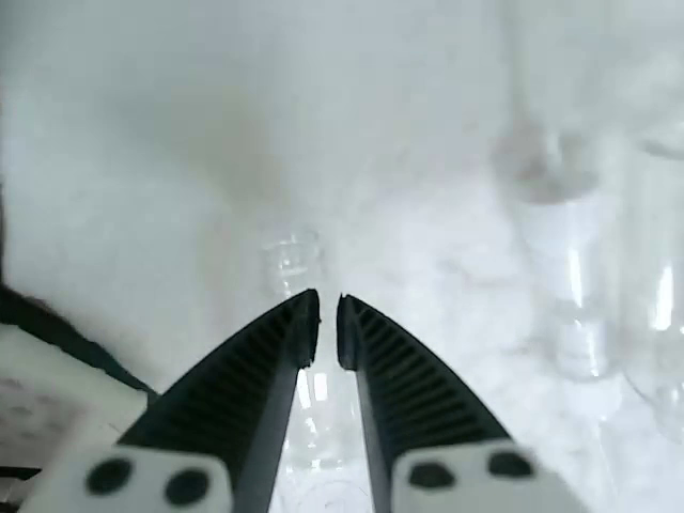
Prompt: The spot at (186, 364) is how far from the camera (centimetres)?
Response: 17.5

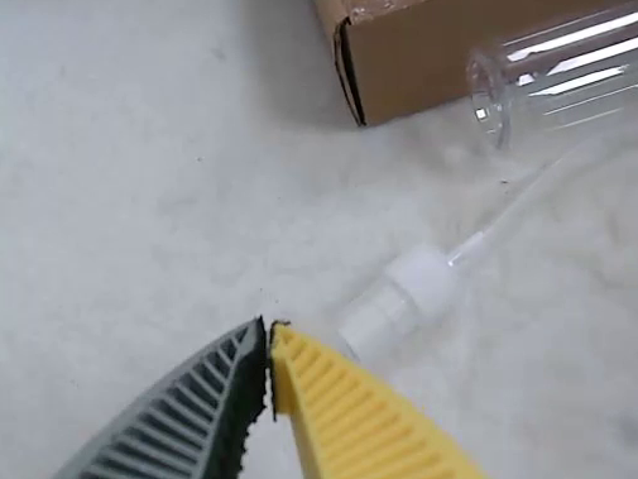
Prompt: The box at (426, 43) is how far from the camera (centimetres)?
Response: 23.4

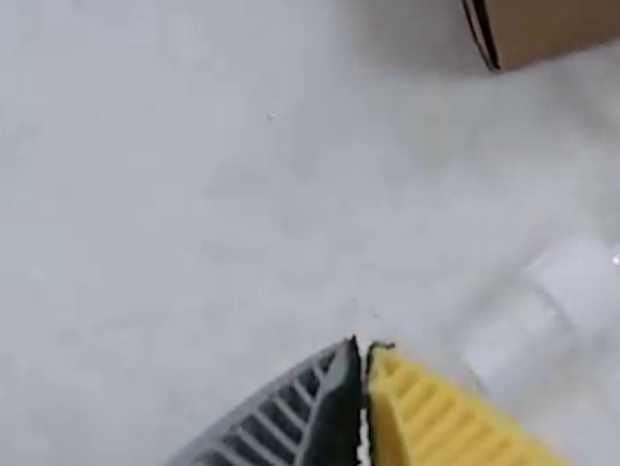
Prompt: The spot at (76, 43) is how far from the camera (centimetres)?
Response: 34.9

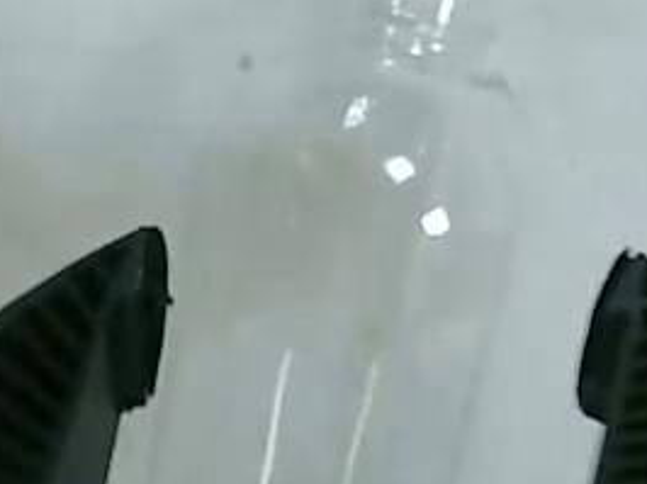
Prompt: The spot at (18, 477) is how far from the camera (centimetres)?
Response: 9.8

